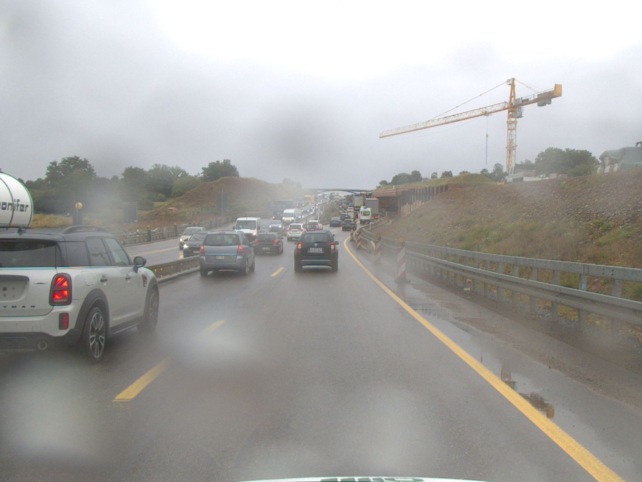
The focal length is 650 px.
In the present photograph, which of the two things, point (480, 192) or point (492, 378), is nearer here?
point (492, 378)

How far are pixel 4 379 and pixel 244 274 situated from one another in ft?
56.1

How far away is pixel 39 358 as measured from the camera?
21.8 feet

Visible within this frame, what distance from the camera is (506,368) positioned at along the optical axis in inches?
301

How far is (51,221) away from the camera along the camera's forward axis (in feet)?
22.6

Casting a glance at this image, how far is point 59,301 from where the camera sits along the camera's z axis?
678cm

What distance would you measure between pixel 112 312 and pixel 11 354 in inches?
69.3

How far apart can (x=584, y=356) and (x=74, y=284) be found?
6.47 metres

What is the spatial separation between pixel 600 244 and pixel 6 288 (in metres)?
21.9

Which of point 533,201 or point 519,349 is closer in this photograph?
point 519,349

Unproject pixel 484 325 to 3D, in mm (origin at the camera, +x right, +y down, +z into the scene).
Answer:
(2867, 1415, 11325)

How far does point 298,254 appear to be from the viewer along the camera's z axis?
2586 cm

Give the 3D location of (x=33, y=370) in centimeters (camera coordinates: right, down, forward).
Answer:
(-291, 125, 666)

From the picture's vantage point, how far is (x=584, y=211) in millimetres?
29981

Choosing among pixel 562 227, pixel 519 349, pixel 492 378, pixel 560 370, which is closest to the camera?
pixel 492 378

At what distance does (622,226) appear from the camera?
80.6 feet

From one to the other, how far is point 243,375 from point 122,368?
4.26 ft

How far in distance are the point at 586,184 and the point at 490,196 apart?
57.3ft

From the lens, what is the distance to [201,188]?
2333cm

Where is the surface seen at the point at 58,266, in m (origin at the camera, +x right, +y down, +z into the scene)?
(-2.69, 0.25, 6.73)

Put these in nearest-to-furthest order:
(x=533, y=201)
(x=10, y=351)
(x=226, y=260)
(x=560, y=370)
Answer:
(x=10, y=351) < (x=560, y=370) < (x=226, y=260) < (x=533, y=201)

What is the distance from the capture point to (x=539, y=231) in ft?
99.0

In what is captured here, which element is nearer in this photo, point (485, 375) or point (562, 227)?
point (485, 375)
